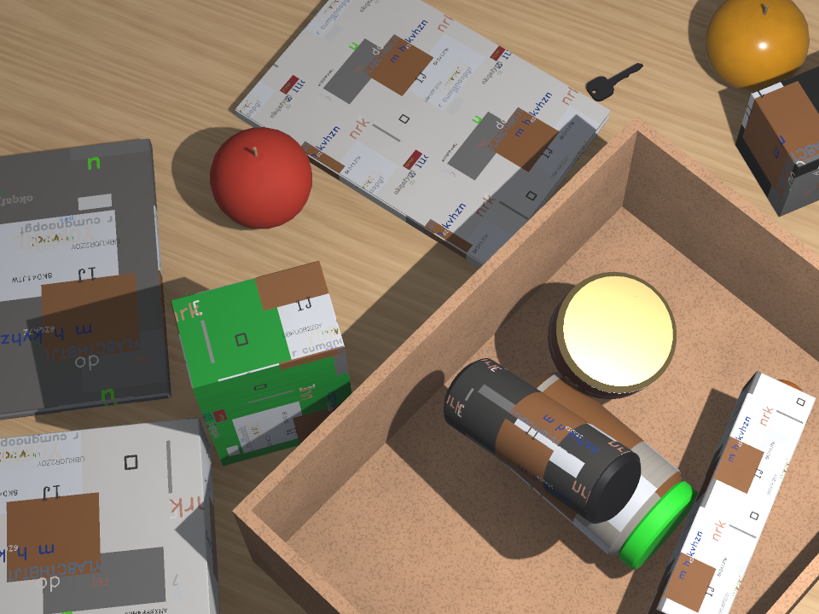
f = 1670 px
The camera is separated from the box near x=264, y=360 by 107.4 centimeters.
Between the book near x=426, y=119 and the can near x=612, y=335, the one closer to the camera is the can.
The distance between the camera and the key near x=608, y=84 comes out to 133.1 centimeters.
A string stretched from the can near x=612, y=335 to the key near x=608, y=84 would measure 27.7 centimeters.
